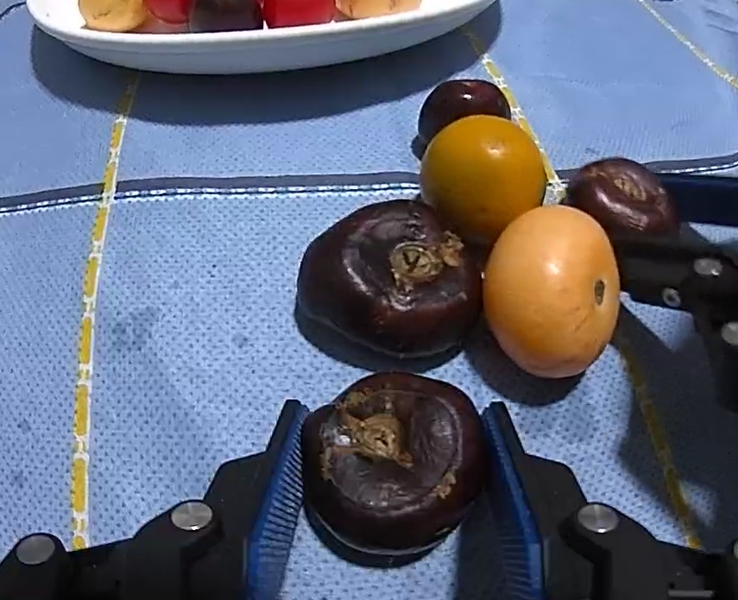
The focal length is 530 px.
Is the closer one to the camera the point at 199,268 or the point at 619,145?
the point at 199,268

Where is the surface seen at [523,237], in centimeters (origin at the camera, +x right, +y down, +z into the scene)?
(3.8, -1.5, 12.6)

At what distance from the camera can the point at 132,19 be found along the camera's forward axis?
0.192 m

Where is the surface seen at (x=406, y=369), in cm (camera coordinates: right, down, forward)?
(1.0, 1.9, 14.0)

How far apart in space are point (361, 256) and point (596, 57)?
19.8 centimetres

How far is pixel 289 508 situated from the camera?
0.099 m

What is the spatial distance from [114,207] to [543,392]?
5.76 inches

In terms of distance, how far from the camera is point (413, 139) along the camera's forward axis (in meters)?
0.187

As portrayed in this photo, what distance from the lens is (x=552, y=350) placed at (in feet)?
0.396

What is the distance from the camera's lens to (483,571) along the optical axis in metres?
0.113

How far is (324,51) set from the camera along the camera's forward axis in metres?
0.173

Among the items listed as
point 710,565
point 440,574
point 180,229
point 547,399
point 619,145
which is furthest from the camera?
point 619,145

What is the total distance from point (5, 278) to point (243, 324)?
8.6 cm

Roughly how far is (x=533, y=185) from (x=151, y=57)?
14.0 centimetres

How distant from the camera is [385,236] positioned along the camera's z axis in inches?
5.29

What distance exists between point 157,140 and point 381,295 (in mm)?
112

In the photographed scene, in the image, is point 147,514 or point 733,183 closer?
point 147,514

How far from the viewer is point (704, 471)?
0.416 ft

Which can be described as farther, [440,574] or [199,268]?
[199,268]

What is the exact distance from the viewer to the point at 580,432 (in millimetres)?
133

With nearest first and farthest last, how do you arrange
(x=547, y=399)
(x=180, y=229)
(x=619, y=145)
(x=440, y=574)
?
(x=440, y=574), (x=547, y=399), (x=180, y=229), (x=619, y=145)

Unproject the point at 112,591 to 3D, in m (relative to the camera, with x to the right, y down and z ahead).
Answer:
(-0.041, 0.046, 0.067)

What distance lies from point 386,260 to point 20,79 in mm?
210
